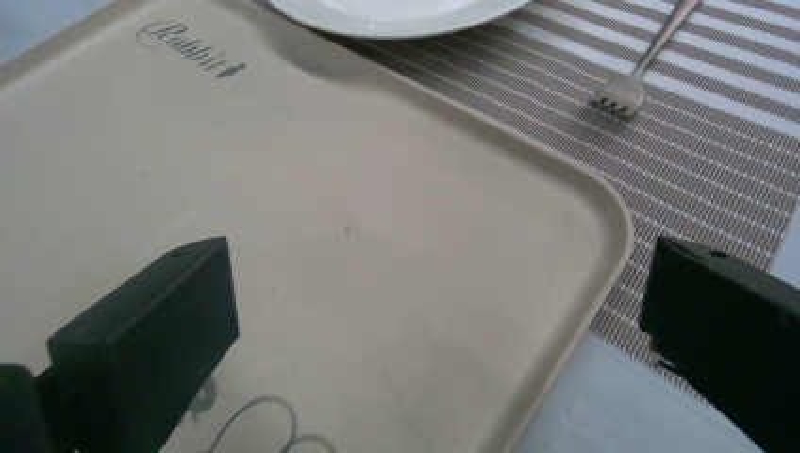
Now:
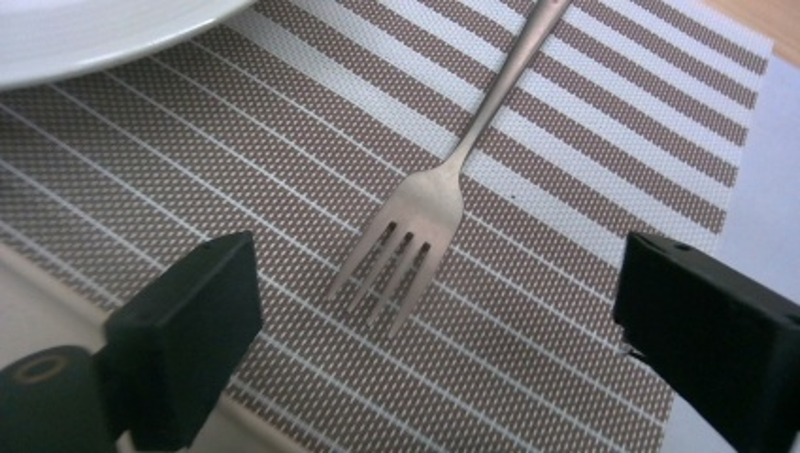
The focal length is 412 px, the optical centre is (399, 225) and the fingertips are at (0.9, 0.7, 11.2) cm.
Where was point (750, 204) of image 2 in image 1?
out of view
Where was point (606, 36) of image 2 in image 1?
[733, 8]
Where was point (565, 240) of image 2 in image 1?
[715, 110]
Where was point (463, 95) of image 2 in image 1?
[637, 45]
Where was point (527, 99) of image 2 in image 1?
[680, 44]
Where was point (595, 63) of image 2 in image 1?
[727, 23]
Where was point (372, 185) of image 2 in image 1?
[589, 87]
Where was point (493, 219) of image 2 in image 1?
[664, 100]
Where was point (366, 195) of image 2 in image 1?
[587, 91]
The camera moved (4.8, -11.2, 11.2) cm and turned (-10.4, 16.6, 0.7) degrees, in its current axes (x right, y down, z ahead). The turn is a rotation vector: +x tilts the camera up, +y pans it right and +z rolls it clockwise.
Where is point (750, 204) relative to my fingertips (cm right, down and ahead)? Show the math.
Match in image 1: out of view, so can't triangulate
Depth by eye: about 15.4 cm
Right of the camera: about 13.3 cm
Down from the camera: about -0.8 cm
Offset = (right, down, depth) - fingertips = (13.3, -0.8, 15.4) - (0.9, 0.7, 11.2) = (12.4, -1.5, 4.2) cm
Between the fingers? no
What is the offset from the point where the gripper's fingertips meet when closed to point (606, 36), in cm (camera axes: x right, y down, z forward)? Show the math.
Match in image 1: (733, 8)
Lens distortion: small
Corrected for the turn = (733, 8) rotated by (10.4, -16.6, -0.7) degrees = (590, -52)
Disparity in y = -52 - 36 = -88 px
Pixels from centre = -52 - 225 = -277 px
Depth = (focal length * move down - pixels from centre * move ahead) / disparity = (412 * (-11.2) - (-277) * 11.2) / (-88) = (-4614.4 - (-3102.4)) / (-88) = -1512 / (-88) = 17.2 cm
Right of the camera: about 8.8 cm
Down from the camera: about -8.0 cm
Offset = (right, down, depth) - fingertips = (8.8, -8.0, 17.2) - (0.9, 0.7, 11.2) = (7.9, -8.7, 6.0) cm
Between the fingers? no
